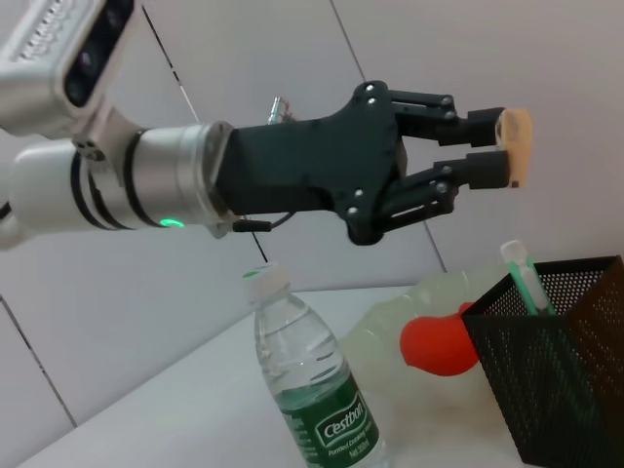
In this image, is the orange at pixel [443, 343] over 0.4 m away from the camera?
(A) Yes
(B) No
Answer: A
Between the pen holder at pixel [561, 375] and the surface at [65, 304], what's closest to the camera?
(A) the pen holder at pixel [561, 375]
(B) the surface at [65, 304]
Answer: A
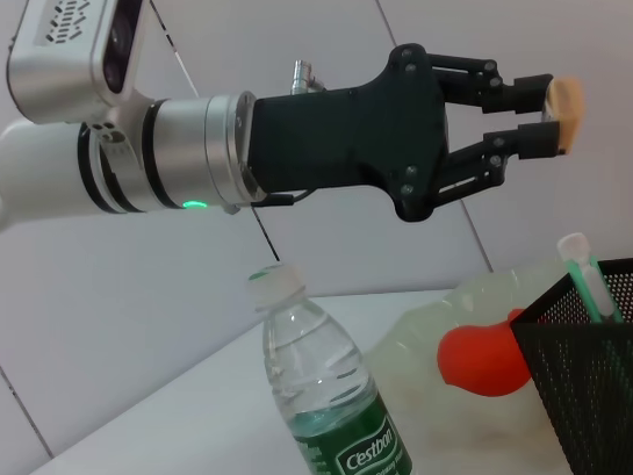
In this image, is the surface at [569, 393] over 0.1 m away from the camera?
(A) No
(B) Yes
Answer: B
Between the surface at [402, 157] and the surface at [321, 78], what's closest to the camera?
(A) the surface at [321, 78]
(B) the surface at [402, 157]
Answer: B
